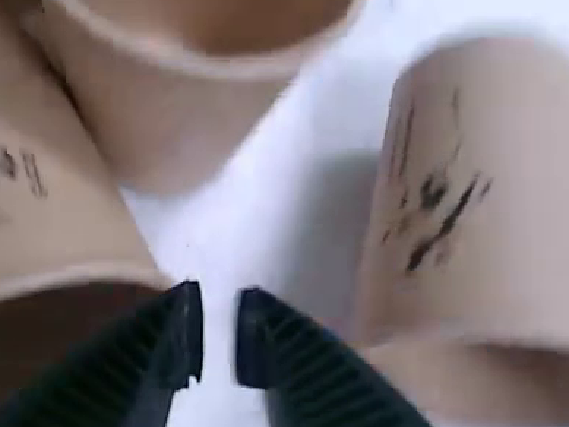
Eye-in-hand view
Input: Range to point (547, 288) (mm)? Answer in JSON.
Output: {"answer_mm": 149}
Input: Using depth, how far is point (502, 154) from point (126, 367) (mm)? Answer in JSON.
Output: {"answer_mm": 106}
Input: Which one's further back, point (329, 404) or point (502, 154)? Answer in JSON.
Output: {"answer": "point (502, 154)"}
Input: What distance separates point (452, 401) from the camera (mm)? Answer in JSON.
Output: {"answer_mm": 200}
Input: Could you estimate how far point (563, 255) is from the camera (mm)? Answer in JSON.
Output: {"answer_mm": 154}
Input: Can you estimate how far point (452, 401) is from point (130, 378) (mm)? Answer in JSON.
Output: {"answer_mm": 124}
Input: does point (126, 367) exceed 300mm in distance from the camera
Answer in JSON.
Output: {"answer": false}
